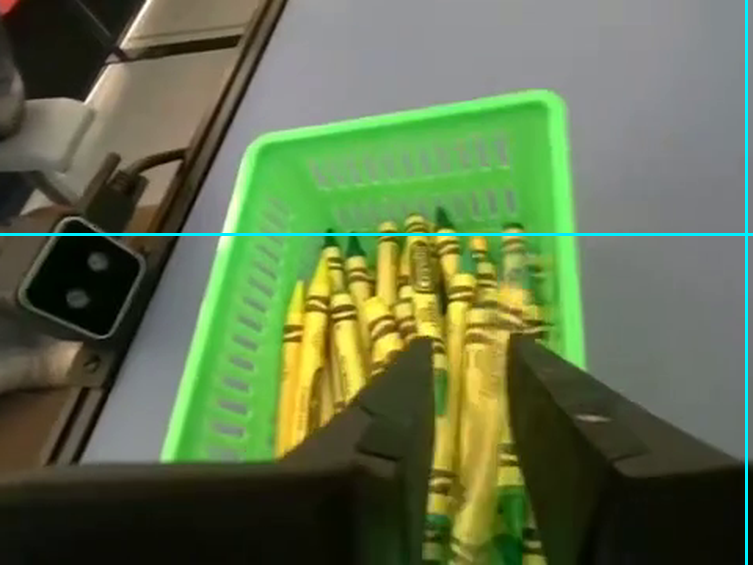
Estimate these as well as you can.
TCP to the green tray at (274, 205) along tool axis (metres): 0.090
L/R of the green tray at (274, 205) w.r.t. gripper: left
